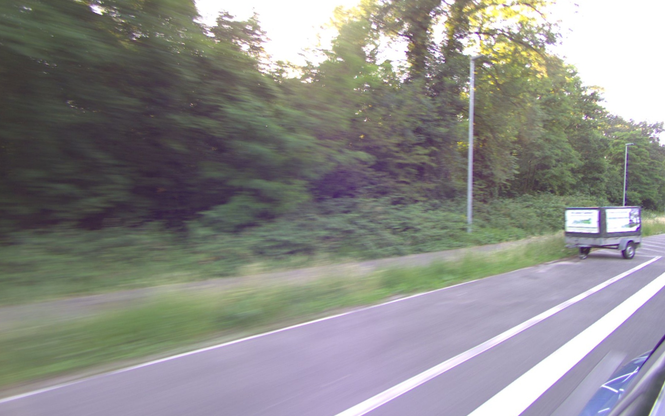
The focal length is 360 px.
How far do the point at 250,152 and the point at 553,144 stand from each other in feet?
103

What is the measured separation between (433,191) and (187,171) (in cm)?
1497

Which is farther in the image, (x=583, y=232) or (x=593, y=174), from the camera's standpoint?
(x=593, y=174)

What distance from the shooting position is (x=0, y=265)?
6699 millimetres

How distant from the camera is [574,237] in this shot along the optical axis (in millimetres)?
12153

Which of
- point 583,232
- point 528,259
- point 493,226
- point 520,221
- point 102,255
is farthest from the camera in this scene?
point 520,221

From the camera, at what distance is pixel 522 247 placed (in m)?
11.3

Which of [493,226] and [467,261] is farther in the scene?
[493,226]

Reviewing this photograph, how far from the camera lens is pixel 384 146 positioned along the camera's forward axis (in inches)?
654

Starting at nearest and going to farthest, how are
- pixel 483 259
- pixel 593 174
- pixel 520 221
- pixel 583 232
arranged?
pixel 483 259 → pixel 583 232 → pixel 520 221 → pixel 593 174

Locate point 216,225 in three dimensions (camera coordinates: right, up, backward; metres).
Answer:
(-3.55, -0.51, -11.01)

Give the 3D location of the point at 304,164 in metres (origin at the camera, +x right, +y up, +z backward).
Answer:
(-0.90, 1.34, -11.64)

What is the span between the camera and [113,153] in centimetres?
1019

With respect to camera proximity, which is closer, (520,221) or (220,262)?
(220,262)

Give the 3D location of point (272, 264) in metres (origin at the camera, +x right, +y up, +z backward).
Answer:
(-1.55, -1.40, -9.23)

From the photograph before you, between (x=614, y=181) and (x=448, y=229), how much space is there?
150 ft

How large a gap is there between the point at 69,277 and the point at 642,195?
6315 centimetres

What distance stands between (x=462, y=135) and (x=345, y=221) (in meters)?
9.61

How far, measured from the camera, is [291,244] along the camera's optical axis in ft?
33.7

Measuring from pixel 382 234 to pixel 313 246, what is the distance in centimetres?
331

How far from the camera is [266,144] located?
11517 mm

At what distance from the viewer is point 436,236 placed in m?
14.8

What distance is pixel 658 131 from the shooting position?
60.4 metres
